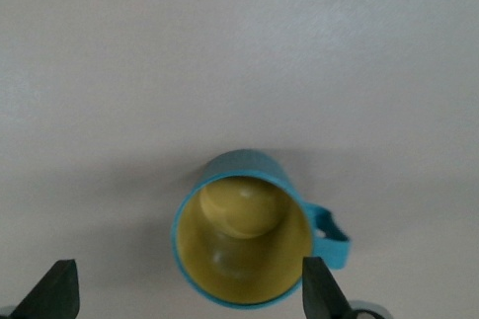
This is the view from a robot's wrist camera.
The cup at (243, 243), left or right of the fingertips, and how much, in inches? Right by 1.3 in.
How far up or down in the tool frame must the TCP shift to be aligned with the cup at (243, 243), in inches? Down by 1.9 in.
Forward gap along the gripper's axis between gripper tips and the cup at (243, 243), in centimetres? Approx. 13.0 cm.
